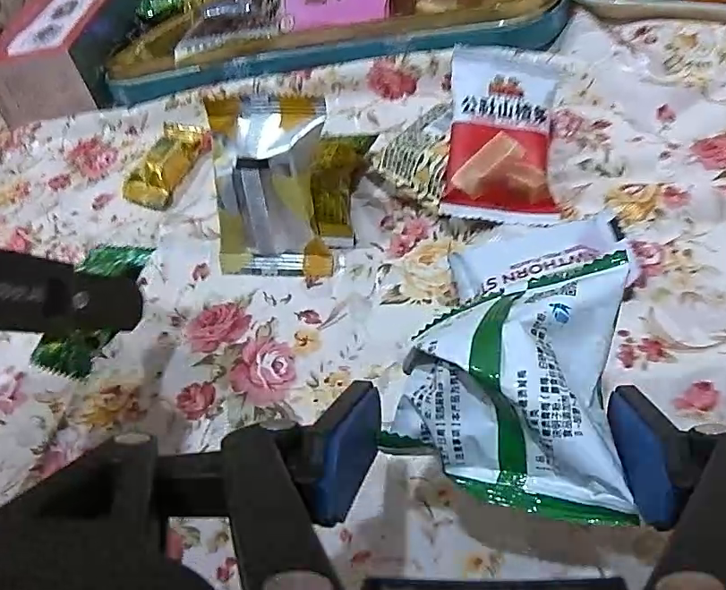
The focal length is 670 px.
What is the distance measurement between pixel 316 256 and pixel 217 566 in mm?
131

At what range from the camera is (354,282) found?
0.870 feet

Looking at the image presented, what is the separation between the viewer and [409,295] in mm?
253

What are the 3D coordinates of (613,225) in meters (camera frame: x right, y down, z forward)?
(0.092, -0.025, 0.234)

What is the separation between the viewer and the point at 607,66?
0.31m

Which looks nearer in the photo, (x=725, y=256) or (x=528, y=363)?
(x=528, y=363)

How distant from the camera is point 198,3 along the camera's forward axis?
1.250ft

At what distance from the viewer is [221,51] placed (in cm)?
37.7

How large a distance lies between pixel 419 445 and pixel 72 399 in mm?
185

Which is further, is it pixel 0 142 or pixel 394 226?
pixel 0 142

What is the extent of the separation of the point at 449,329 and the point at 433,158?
0.15m

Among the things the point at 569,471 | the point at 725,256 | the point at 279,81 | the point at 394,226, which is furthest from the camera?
the point at 279,81

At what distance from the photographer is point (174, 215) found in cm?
32.3

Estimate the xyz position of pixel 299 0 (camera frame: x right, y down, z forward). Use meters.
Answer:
(-0.044, -0.174, 0.373)

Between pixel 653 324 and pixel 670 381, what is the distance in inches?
0.97

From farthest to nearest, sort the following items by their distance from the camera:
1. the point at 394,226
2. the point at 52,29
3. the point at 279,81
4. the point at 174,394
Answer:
the point at 52,29 > the point at 279,81 > the point at 394,226 > the point at 174,394

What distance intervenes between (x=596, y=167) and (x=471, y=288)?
86 millimetres

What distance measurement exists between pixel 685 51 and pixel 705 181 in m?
0.10

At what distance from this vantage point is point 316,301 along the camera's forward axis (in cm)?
26.5

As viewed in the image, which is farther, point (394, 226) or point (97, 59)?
point (97, 59)

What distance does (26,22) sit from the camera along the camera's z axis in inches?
16.94

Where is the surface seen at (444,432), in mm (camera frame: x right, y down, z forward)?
(16, 29, 135)

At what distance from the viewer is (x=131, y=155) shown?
38.3cm
